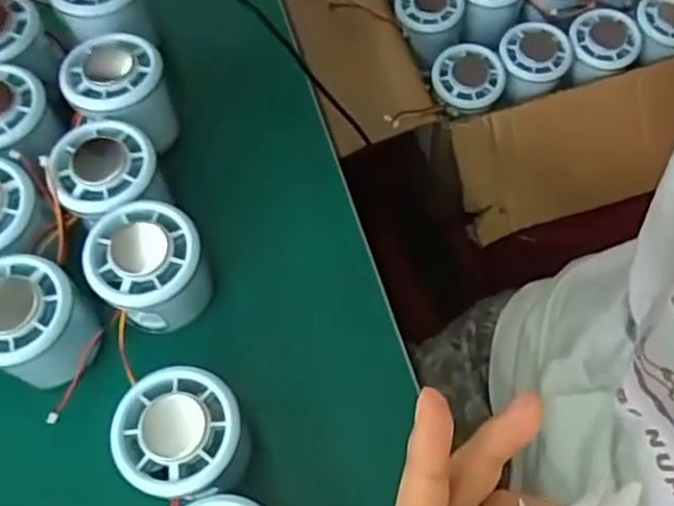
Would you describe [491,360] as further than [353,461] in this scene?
Yes

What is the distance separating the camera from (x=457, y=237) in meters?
0.680

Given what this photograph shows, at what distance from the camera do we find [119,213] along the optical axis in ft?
1.214

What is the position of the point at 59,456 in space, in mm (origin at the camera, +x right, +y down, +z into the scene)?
(-159, 116, 409)

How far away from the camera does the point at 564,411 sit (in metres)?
0.448

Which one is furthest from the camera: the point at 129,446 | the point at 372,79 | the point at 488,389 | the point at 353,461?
the point at 372,79

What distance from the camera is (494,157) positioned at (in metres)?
0.572

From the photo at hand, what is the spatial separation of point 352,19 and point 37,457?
41.7 cm

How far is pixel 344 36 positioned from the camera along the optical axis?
23.76 inches

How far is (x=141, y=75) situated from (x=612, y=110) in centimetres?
36.5

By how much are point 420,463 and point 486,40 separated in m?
0.478

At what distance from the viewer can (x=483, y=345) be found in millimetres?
551

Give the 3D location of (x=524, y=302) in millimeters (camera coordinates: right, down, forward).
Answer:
(147, 39, 552)

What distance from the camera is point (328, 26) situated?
23.98 inches

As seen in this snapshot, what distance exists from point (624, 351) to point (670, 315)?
0.157 meters

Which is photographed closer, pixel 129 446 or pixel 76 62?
pixel 129 446

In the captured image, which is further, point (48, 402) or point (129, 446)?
point (48, 402)

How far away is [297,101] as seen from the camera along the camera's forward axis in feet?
1.649

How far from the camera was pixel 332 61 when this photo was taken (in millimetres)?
596

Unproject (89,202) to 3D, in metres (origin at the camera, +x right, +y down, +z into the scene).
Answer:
(-0.130, -0.027, 0.377)

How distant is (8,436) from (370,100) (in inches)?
14.17

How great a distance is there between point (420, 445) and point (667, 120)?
1.488 feet

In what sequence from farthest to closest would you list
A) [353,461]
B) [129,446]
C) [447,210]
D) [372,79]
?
[447,210] > [372,79] > [353,461] > [129,446]
